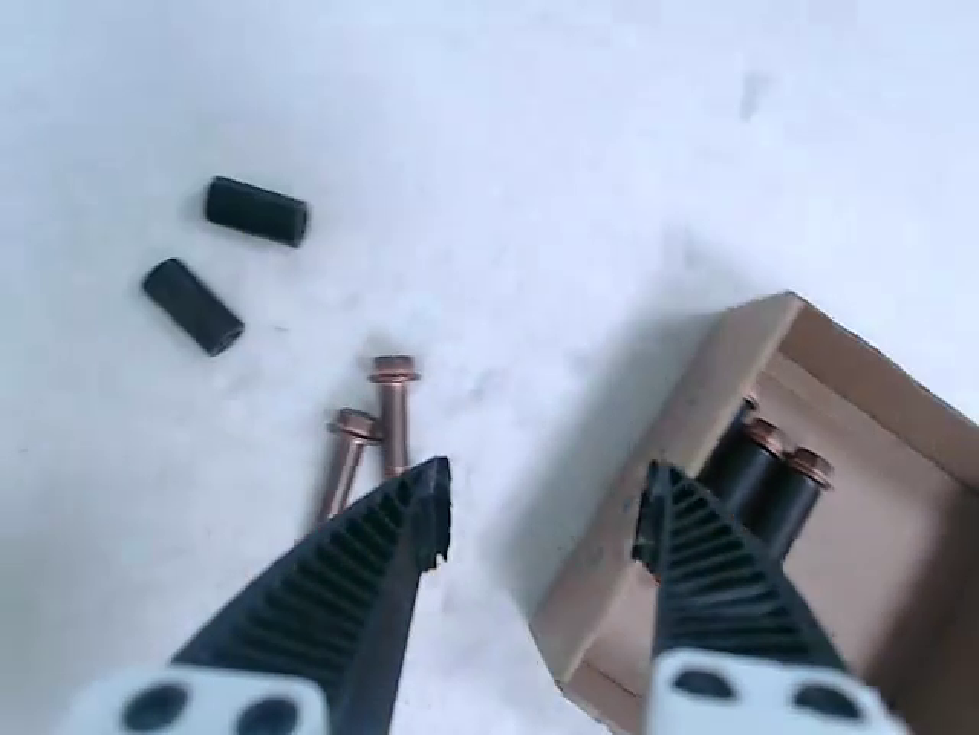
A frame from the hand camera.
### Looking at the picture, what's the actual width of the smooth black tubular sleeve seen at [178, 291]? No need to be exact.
~16 millimetres

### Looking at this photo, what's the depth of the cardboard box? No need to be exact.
~282 millimetres

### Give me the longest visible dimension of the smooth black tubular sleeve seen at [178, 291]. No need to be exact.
~36 millimetres

